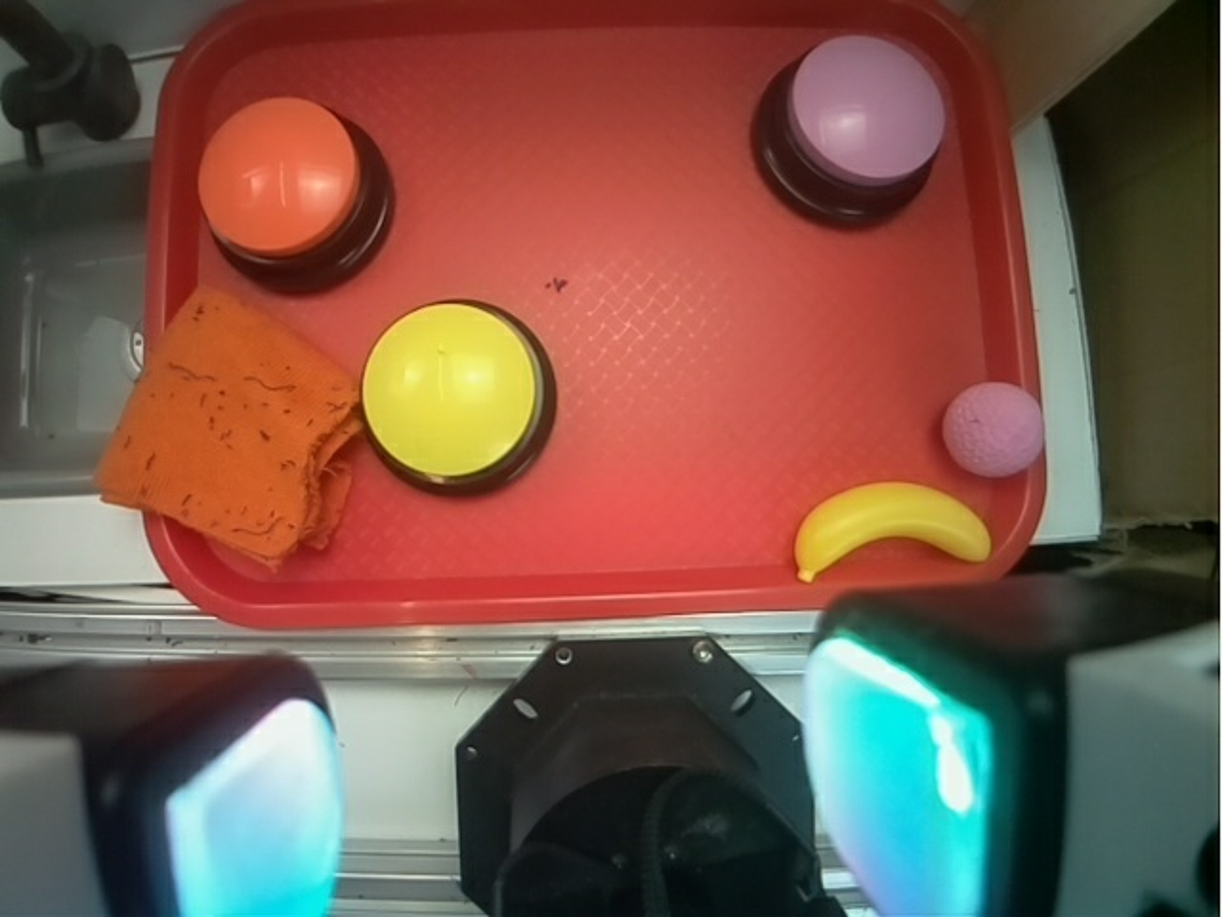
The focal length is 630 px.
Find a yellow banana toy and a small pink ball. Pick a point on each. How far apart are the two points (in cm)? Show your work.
Yellow banana toy: pixel (863, 514), depth ≈ 27.1 cm
Small pink ball: pixel (995, 421), depth ≈ 26.3 cm
Offset across the image ≈ 6.9 cm
Depth offset = 27.1 - 26.3 = 0.8 cm
Distance = sqrt(offset across the image^2 + depth offset^2) = sqrt(6.9^2 + 0.8^2) = 6.9 cm
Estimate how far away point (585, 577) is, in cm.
28.9
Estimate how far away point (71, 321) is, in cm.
30.0
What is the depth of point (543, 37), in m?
0.298
